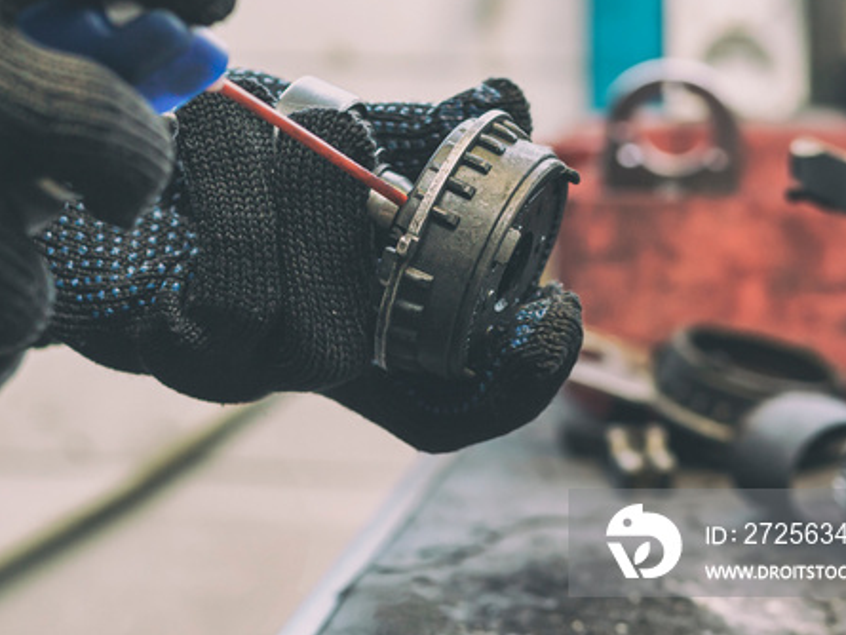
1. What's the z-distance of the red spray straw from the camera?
~54.6 cm
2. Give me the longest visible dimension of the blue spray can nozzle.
~5.4 cm
